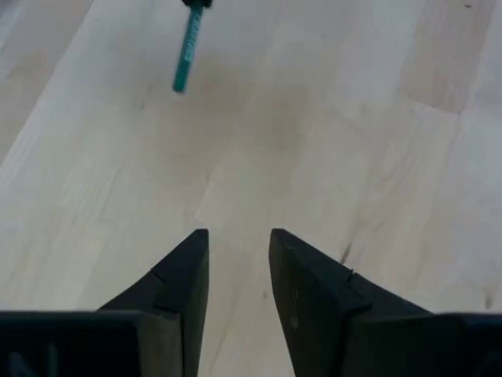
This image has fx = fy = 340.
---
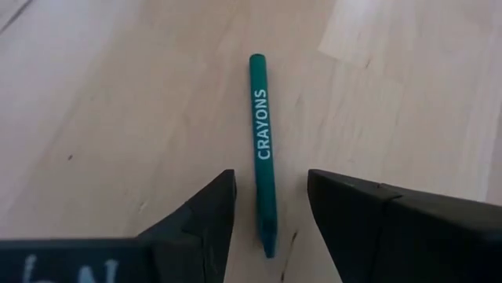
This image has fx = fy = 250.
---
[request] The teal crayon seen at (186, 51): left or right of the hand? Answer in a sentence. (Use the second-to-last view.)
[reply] To reach the teal crayon seen at (186, 51), the hand has to go left.
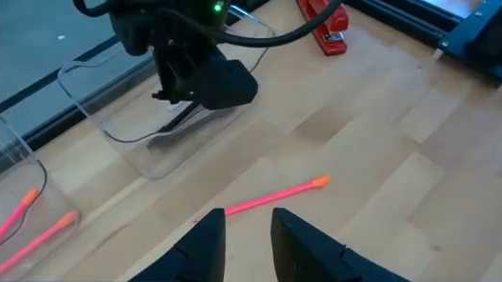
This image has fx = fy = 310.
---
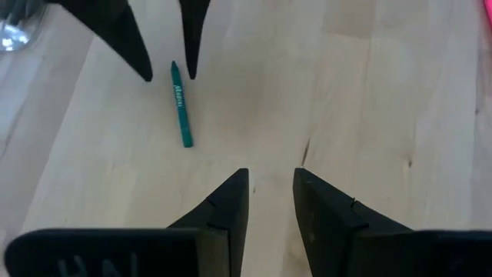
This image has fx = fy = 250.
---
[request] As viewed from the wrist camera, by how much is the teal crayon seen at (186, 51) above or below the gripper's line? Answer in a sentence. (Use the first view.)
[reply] For the arm to point straight at the teal crayon seen at (186, 51), its up/down shift in the gripper's own frame is 6.6 cm up.
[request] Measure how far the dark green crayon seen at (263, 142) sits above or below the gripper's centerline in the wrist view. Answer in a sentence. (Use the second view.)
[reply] The end-effector-frame vertical offset from the gripper line to the dark green crayon seen at (263, 142) comes out to 1.6 cm up.
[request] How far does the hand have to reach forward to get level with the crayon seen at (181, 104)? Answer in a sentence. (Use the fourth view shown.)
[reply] The axial distance from the jaws to the crayon seen at (181, 104) is 13.9 cm.
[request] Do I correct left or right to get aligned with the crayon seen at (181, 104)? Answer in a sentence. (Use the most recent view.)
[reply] The side of the gripper that the crayon seen at (181, 104) is on is the left.
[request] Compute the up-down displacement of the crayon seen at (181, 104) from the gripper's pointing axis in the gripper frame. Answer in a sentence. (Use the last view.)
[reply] In the wrist camera image, the vertical offset of the crayon seen at (181, 104) from the gripper's pointing line is 0.7 cm up.
